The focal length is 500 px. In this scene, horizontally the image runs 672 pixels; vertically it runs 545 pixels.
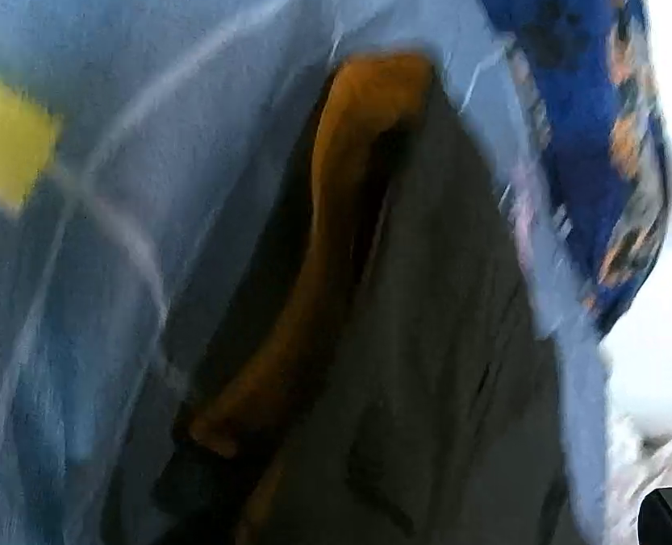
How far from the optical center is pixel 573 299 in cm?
58.1

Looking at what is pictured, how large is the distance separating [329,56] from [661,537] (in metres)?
0.178

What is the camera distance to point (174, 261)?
0.092m

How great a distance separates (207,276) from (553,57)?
1.403ft

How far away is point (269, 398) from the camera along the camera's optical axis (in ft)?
0.362

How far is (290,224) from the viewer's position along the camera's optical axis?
139mm

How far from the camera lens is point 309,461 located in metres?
0.094

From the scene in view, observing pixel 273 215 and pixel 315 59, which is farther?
pixel 315 59

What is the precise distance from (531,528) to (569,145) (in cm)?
38.2

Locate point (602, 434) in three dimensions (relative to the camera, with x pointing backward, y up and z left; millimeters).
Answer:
(-737, -277, -458)

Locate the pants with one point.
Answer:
(423,387)

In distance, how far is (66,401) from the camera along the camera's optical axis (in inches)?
2.83

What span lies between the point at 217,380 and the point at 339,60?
0.413 feet

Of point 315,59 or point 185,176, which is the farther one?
point 315,59

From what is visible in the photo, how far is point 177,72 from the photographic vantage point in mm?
86

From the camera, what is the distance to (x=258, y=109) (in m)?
0.116

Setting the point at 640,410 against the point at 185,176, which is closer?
the point at 185,176

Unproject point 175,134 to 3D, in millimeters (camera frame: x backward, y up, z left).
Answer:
(-87, 26, 31)
